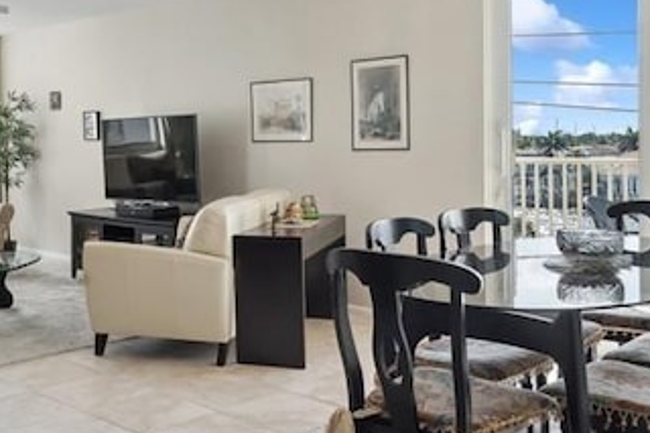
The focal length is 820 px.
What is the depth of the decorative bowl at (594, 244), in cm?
303.3
